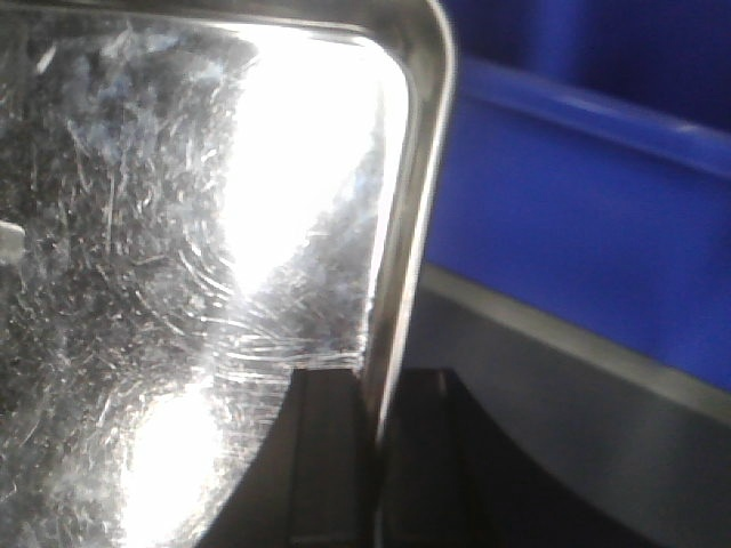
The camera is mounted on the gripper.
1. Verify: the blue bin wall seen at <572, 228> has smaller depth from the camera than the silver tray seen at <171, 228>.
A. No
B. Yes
A
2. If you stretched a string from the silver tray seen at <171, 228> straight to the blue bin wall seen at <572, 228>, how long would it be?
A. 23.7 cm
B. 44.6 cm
A
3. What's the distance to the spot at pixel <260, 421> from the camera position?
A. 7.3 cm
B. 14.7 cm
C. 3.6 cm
B
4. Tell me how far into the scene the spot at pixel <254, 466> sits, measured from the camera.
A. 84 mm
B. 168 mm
A
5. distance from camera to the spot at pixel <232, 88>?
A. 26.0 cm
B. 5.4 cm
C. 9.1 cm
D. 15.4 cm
D
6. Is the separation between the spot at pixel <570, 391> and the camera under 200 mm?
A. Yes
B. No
B
